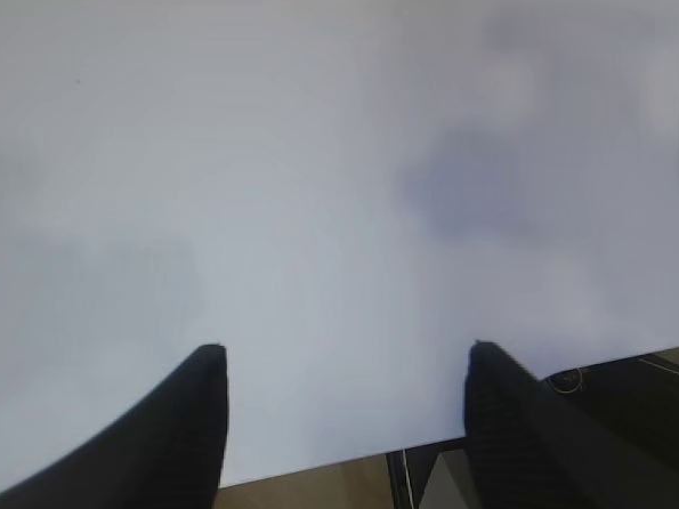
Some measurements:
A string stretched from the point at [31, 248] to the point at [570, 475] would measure 14.2 inches.
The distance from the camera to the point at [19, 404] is 13.6 inches.
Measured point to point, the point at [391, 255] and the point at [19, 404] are 9.6 inches apart.
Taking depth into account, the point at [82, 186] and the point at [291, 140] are 5.4 inches apart.
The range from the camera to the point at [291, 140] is 14.0 inches.
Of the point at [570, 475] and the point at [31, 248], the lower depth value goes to the point at [570, 475].
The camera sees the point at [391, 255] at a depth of 13.6 inches.
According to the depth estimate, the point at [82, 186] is 14.1 inches from the camera.
